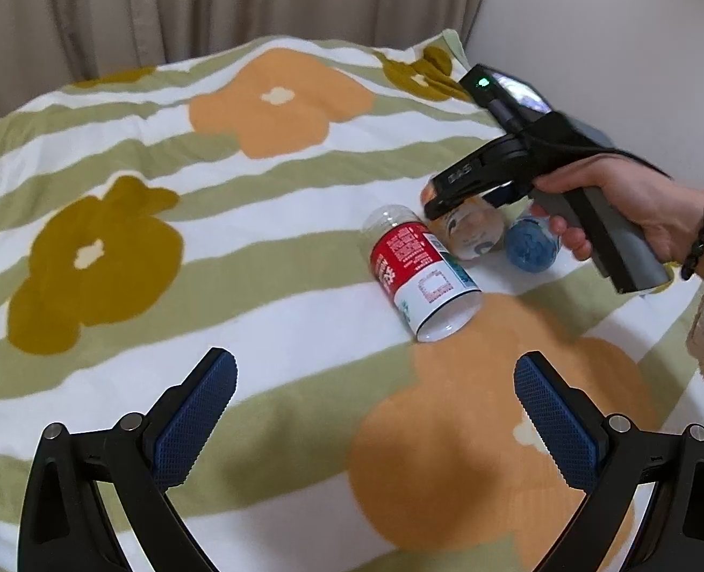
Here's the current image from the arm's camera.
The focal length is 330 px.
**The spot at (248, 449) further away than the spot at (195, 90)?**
Nope.

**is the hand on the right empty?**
No, it's holding a dark handheld gripper device.

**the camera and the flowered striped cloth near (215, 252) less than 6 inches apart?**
Nope.

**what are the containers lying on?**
a soft bedspread with stripes and flowers

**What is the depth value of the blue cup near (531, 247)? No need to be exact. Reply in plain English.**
In this image, the depth of the blue cup near (531, 247) is roughly 13 inches.

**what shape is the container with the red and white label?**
roughly cylindrical

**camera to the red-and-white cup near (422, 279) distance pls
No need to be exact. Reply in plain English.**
From the lens, the red-and-white cup near (422, 279) is about 10 inches away.

